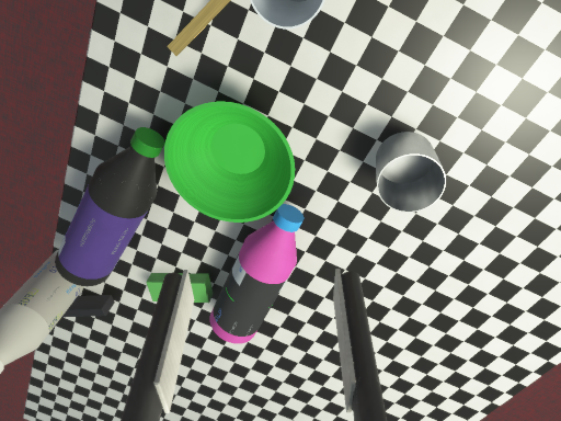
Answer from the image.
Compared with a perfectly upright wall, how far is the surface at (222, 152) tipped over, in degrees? 90
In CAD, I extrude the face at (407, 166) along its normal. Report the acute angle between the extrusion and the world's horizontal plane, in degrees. 90
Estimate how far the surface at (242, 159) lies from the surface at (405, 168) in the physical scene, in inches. 6.6
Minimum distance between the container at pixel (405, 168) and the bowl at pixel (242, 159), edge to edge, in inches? 3.0
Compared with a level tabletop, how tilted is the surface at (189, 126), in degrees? 55
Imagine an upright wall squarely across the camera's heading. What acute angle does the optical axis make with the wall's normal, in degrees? 57
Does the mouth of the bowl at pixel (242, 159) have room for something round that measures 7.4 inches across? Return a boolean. False
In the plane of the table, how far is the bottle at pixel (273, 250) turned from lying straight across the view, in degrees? 68
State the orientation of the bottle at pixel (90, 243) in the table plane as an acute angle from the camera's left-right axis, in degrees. 56
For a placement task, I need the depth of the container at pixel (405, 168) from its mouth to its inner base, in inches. 2.1
